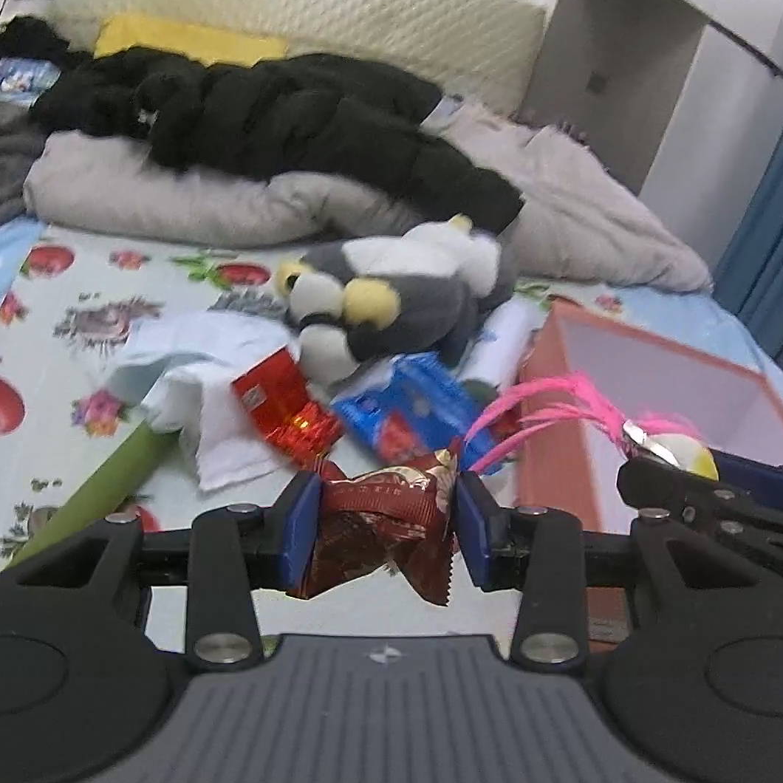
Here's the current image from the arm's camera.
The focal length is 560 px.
Q: Which half of the photo should I crop off to remove the part of the pink box near column 567, row 466, right or left?
A: right
Q: Compared with panning left, does panning the camera right carry less or more chance of the pink box near column 567, row 466 blocking the middle of the view?
A: more
